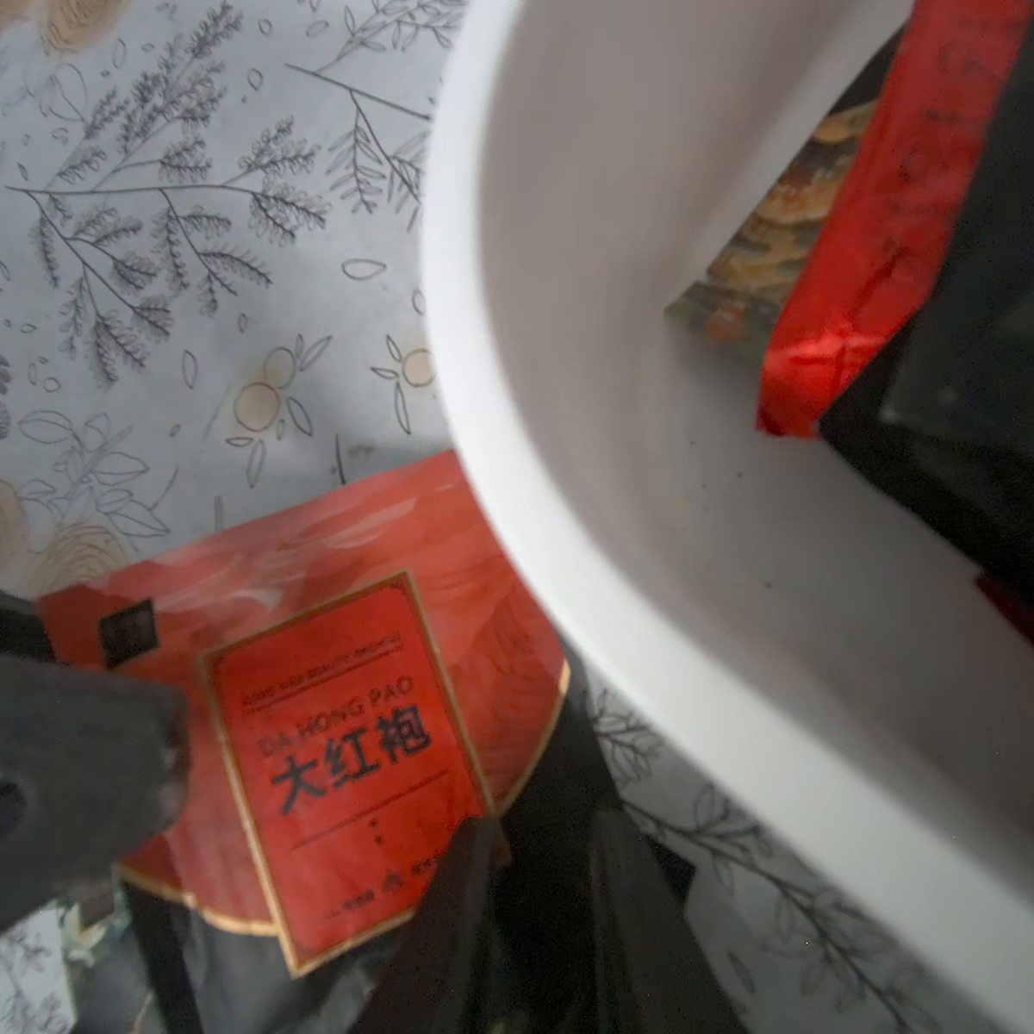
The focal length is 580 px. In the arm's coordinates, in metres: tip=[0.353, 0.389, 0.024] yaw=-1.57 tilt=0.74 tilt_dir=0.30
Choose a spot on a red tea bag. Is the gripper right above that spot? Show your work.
Red tea bag: at (351, 733)
Where the gripper would land: (551, 844)
Error right in the picture ≈ -0.032 m
Error up in the picture ≈ 0.017 m
Picture right, in the arm's axes = (cos(yaw), sin(yaw)) = (cos(-1.57), sin(-1.57)) = (0.001, -1.000)
Picture up, in the arm's axes = (-sin(yaw), cos(yaw)) = (1.000, 0.001)
Move = error right · picture right + error up · picture up = -0.032 · (0.001, -1.000) + 0.017 · (1.000, 0.001) = (0.017, 0.032) m
Goal = tip + move = (0.353, 0.389) + (0.017, 0.032) = (0.370, 0.421) m
Distance to move = √(0.017² + 0.032²) = 0.036 m
Lined up (within 0.02 m)? 0.036 ≥ 0.02, so no
